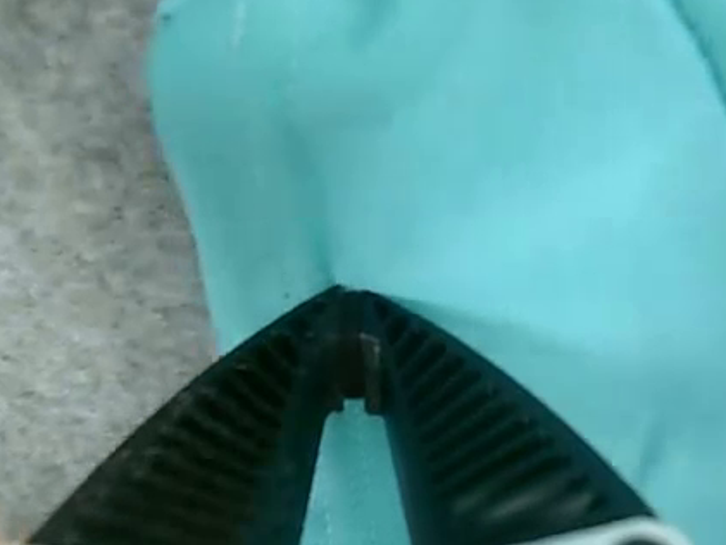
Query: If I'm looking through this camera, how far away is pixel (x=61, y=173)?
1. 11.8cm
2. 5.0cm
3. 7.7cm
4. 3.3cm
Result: 1. 11.8cm
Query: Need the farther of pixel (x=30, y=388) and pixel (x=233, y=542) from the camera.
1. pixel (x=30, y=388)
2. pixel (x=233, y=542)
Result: 1. pixel (x=30, y=388)
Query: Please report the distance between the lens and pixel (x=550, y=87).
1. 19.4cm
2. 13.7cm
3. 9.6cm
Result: 3. 9.6cm
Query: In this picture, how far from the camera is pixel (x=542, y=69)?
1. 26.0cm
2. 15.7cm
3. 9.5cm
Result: 3. 9.5cm
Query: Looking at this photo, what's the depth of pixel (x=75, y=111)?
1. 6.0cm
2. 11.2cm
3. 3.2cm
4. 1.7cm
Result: 2. 11.2cm
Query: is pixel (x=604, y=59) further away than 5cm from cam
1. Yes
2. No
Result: 1. Yes
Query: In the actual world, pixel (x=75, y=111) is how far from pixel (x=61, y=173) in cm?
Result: 1.1cm.
